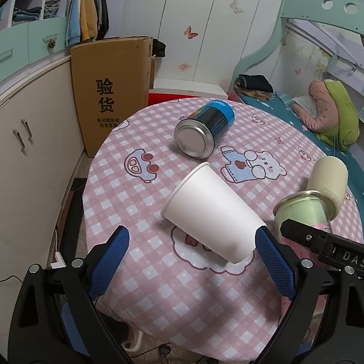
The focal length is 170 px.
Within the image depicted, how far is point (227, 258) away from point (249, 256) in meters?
0.046

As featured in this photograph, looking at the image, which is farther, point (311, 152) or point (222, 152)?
point (311, 152)

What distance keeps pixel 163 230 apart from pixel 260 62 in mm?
1810

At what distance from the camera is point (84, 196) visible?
19.5cm

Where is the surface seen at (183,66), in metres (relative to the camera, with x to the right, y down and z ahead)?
(0.001, -1.060, 1.321)

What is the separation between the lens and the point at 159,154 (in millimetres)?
261

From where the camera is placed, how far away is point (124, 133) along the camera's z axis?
28.6 cm

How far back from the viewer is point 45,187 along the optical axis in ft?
2.138

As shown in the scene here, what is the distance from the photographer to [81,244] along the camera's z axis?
0.795 metres

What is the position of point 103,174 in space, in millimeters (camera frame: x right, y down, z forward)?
(-110, -10, 222)

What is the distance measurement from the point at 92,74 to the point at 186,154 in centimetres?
86.3

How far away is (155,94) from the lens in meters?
1.182

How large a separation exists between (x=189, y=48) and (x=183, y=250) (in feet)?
5.301

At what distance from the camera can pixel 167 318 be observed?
0.400 feet

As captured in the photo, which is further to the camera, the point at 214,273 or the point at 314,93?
the point at 314,93

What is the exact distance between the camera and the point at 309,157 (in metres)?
0.328

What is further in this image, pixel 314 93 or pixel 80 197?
pixel 314 93
